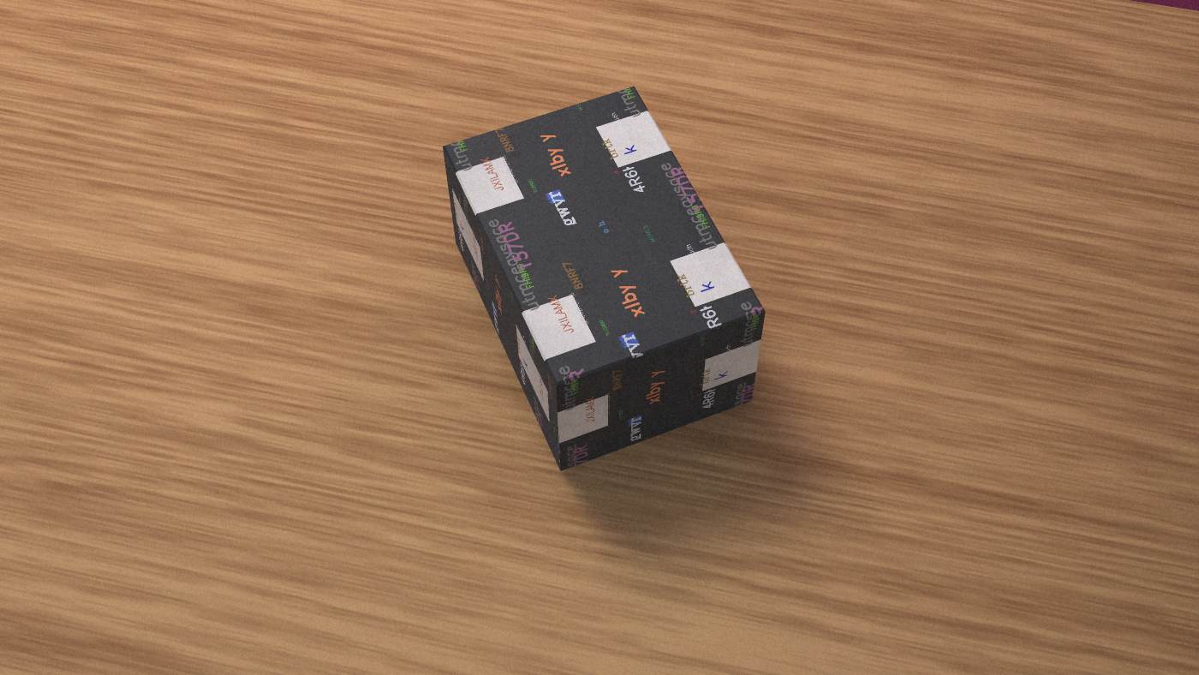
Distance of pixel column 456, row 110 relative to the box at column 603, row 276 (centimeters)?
Measured in 3D, the distance from the box at column 603, row 276 to pixel column 456, row 110 is 16.2 cm.
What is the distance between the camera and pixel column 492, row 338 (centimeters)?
Pixel column 492, row 338 lies at roughly 60.3 cm from the camera.
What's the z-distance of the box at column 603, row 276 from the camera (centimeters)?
Looking through the camera, the box at column 603, row 276 is about 54.3 cm away.
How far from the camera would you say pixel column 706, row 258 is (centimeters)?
The z-distance from the camera to pixel column 706, row 258 is 54.7 cm.
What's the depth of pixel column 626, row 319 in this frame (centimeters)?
The camera depth at pixel column 626, row 319 is 53.3 cm.
